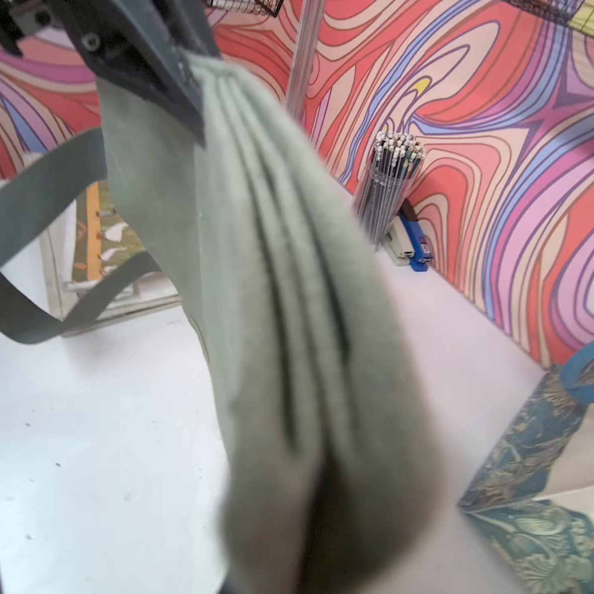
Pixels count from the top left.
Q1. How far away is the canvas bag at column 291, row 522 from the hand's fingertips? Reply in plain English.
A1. Looks like 0.9 in.

